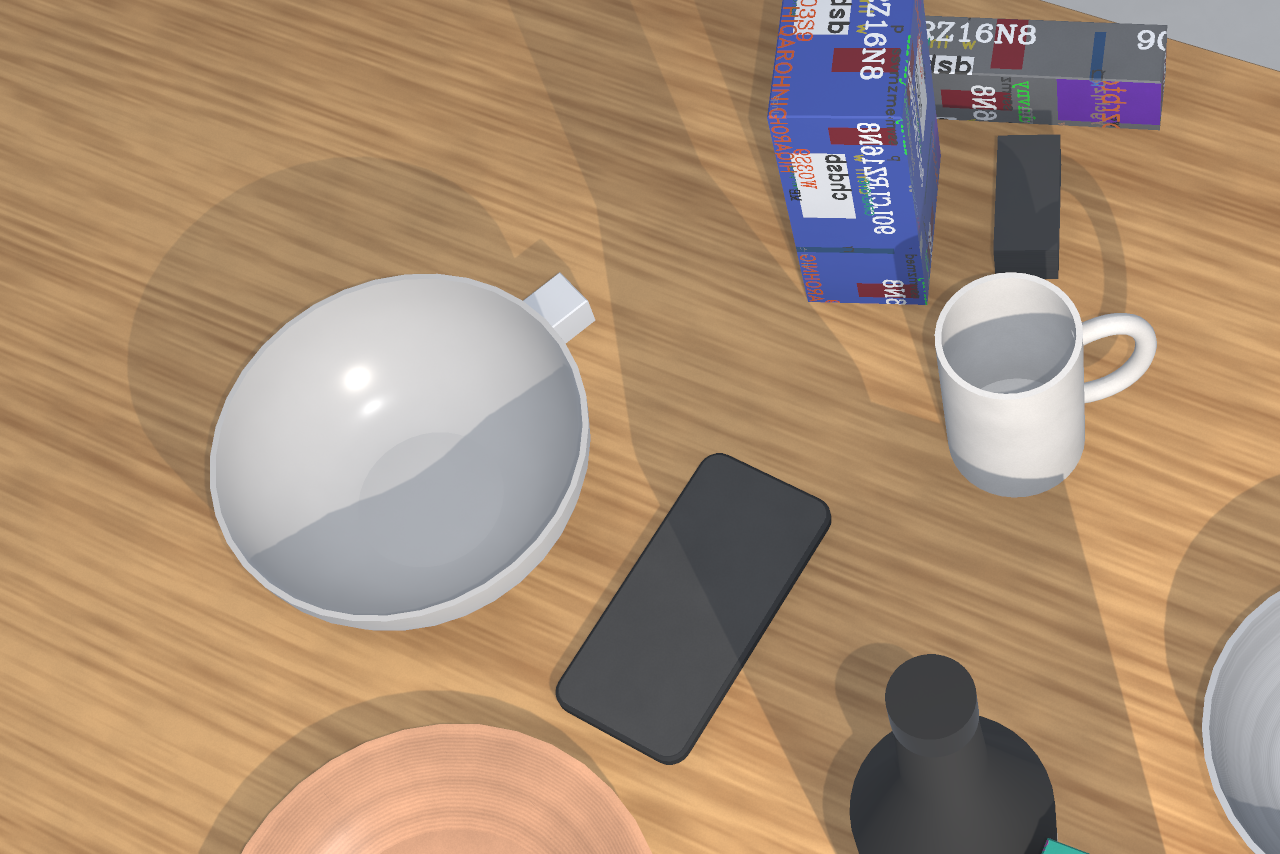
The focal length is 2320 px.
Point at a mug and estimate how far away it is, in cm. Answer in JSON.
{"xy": [1019, 355], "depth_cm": 112.4}
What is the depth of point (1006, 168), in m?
1.175
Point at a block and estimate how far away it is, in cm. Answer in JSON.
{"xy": [562, 307], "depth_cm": 119.1}
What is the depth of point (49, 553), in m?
1.202
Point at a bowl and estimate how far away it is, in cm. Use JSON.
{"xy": [401, 452], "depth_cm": 118.8}
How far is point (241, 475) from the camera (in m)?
1.150
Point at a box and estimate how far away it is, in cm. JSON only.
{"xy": [857, 147], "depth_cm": 106.0}
